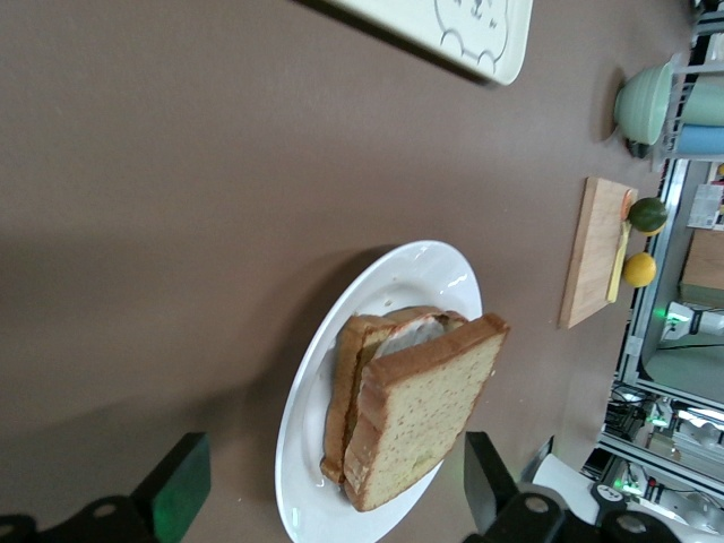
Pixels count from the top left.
Tell me the distance from the viewpoint to point 503,111. Give it in inches. Just the number.
=> 15.7
Which one is deeper in the image, point 278,126 or point 379,500?
=> point 379,500
Not the pixel distance, the real one: how far is point 286,48 from point 278,126? Give it in inches. Just the number.
=> 1.5
Find which of point 34,70 and point 286,48 lies farther from the camera.
=> point 286,48
Tell me how far it is between point 281,76 and point 379,500. Give it in inches. Just the number.
=> 10.5
is the camera less than 31 inches away from point 483,223
=> yes
how far away is point 483,223 from point 34,70
Give it in inches. Just the number.
=> 13.7
